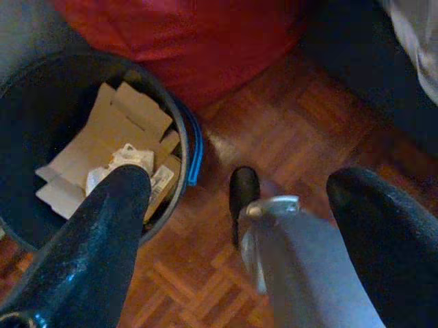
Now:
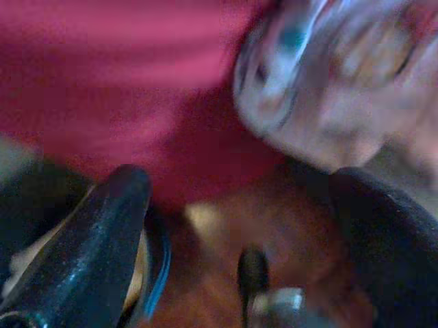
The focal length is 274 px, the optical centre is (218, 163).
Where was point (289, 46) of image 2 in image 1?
out of view
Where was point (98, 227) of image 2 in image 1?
on the gripper
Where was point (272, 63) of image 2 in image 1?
out of view
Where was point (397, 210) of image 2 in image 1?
on the gripper
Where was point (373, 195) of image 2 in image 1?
on the gripper
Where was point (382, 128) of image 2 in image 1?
out of view
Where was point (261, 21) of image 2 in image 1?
out of view
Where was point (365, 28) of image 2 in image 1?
out of view
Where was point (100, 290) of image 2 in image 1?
on the gripper
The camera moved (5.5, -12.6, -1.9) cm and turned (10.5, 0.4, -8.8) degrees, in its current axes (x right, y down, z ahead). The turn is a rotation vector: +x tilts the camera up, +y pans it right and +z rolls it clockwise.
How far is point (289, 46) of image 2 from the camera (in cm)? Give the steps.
In image 1: out of view, so can't triangulate
Estimated depth ≈ 24.7 cm
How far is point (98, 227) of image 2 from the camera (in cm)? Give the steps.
In image 1: it moves with the camera, so can't triangulate
Estimated depth ≈ 6.5 cm
